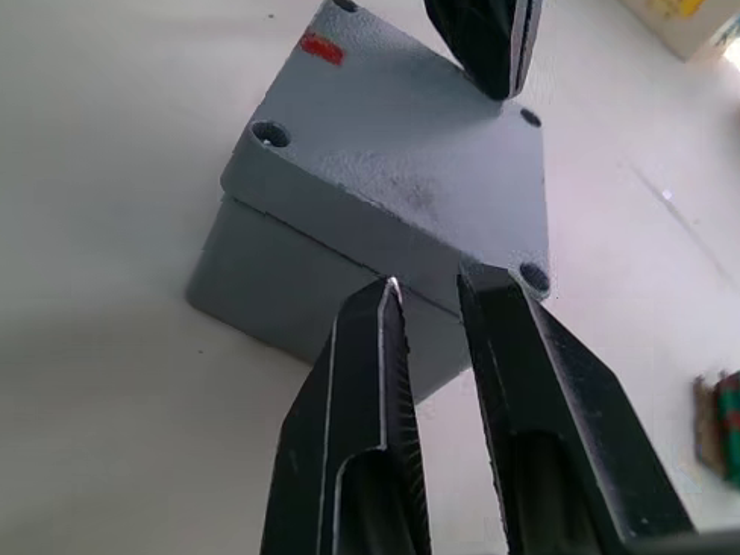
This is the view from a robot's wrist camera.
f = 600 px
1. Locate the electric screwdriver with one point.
I'd need a view that shows the electric screwdriver, and this one doesn't.
2. The spot at (487, 285) to the grey lid at (408, 169), how far? Answer in cm. Use a full sentence.
A straight line from the spot at (487, 285) to the grey lid at (408, 169) would be 4.0 cm long.
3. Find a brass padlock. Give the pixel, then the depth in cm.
I can't find the brass padlock in this picture.
4. How far does the spot at (169, 308) lie from the point of view of this shot? Answer in cm. Use a full sentence.
The photo places the spot at (169, 308) at a depth of 14.2 cm.
5. i need the depth for the spot at (499, 253)
Answer in cm. Use a full sentence.
The photo places the spot at (499, 253) at a depth of 11.5 cm.
6. What's the range from the camera to the grey box at (304, 276)? Answer in cm. Use a full sentence.
In this image, the depth of the grey box at (304, 276) is roughly 12.4 cm.
